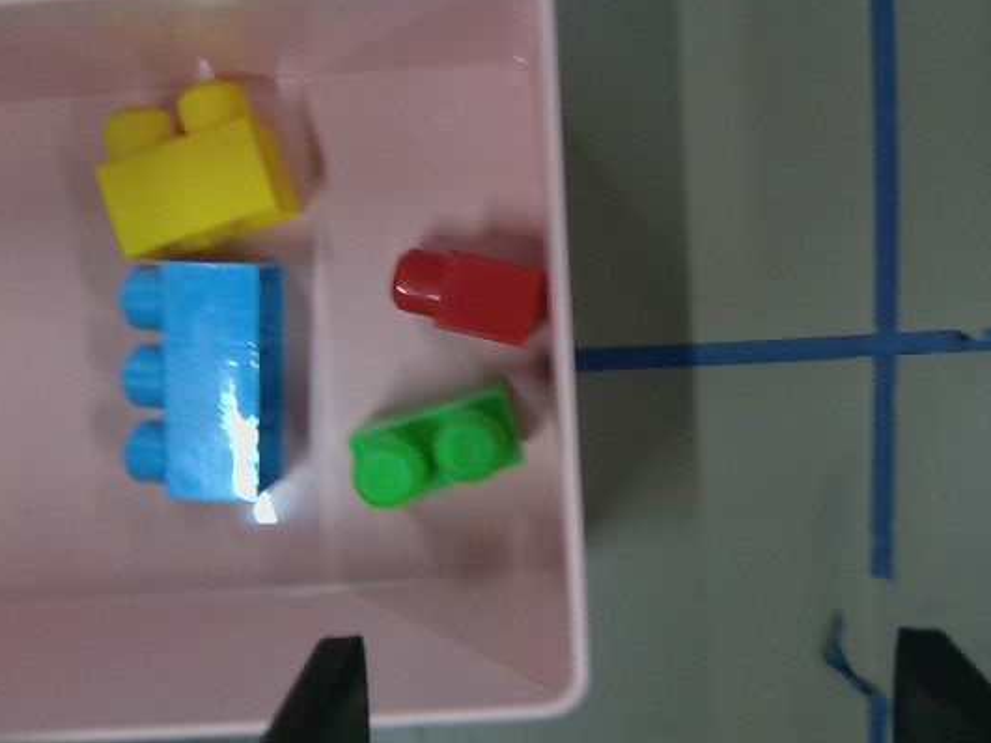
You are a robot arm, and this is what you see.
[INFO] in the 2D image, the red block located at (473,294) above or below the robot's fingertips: above
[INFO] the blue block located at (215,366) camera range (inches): 13.4
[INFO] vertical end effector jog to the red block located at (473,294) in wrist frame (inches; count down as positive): -2.2
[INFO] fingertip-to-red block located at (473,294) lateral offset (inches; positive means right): -1.8
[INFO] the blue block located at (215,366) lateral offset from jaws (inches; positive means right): -5.8
